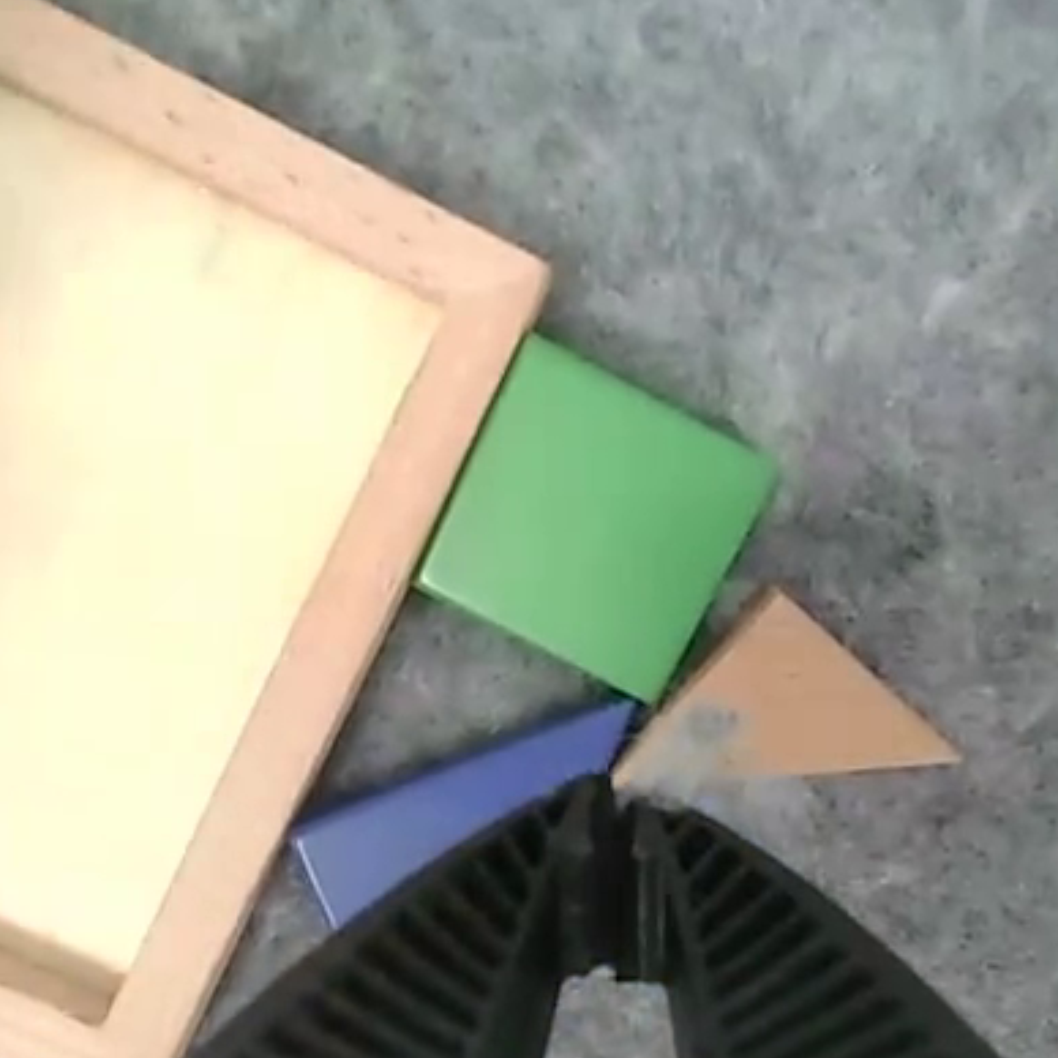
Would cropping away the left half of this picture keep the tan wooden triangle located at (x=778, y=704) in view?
yes

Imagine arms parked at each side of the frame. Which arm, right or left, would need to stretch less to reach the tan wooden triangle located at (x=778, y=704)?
right

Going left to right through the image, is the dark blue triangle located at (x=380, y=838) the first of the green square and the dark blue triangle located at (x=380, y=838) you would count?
yes

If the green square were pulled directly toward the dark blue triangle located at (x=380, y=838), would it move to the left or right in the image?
left

